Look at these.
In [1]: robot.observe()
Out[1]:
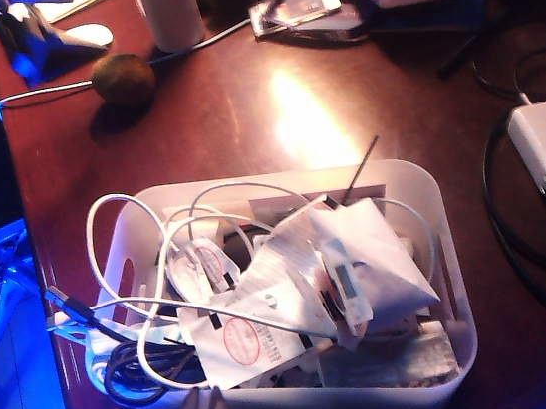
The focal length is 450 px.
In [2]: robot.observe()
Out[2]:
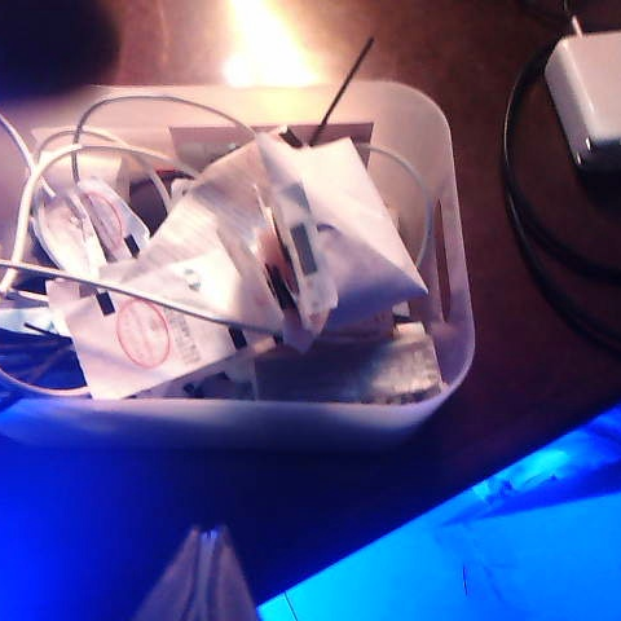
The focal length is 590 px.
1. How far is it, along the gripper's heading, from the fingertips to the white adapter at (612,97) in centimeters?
~28.2 centimeters
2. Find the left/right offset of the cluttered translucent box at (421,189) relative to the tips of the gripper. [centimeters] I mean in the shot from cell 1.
right: 12.0 centimeters
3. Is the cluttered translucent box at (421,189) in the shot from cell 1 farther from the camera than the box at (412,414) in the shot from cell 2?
yes
